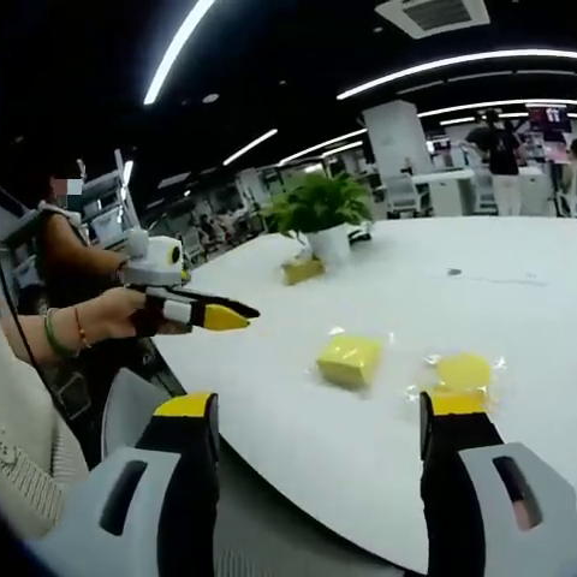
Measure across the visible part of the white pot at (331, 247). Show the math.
True span ≈ 12.5 cm
Opposite edges: (312, 252), (347, 243)
Span in pixels = √((347 − 312)² + (252 − 243)²) = 36 px
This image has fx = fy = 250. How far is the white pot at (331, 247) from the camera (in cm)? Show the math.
Distance from the camera = focal length × true span / span in pixels = 250 × 12.5 / 36 = 86.8 cm
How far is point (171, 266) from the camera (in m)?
0.29
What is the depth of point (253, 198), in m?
5.33
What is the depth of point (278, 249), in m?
1.40
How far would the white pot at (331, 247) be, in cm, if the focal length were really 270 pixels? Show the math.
Distance from the camera = focal length × true span / span in pixels = 270 × 12.5 / 36 = 93.8 cm
